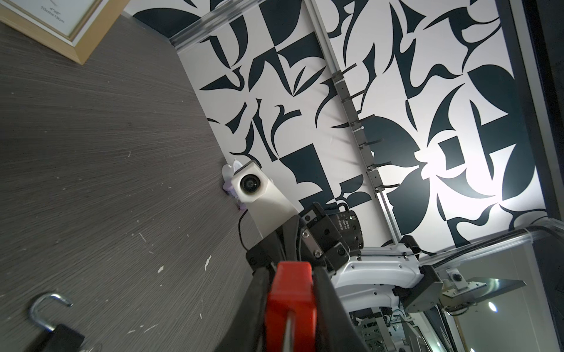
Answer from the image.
From the lens, the spot at column 501, row 201 is about 66.2 centimetres away.
The camera sees the spot at column 436, row 175 at a depth of 67.0 centimetres.
The difference in camera distance, the spot at column 508, row 73 minus the spot at column 137, row 213, is 27.8 centimetres.
Measured in 3D, the distance from the spot at column 362, row 17 to the spot at column 347, row 38 is 6.8 centimetres.
The camera sees the spot at column 225, row 34 at a depth of 66.1 centimetres.
The picture puts the spot at column 362, row 17 at a depth of 60.9 centimetres.
From the lens, the spot at column 347, row 38 is about 62.4 centimetres away.
